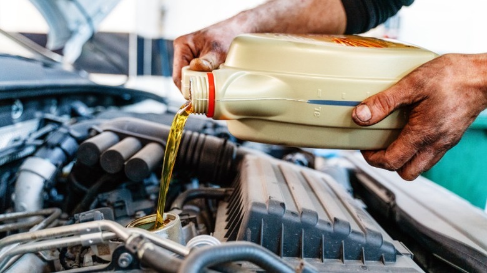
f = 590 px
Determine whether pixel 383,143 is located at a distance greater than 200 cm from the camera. no
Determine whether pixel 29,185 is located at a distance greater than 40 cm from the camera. yes
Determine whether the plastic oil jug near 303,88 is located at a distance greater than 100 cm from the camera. no
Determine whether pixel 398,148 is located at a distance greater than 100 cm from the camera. no
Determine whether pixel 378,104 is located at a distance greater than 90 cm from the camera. no
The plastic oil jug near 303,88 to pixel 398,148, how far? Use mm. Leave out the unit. 141
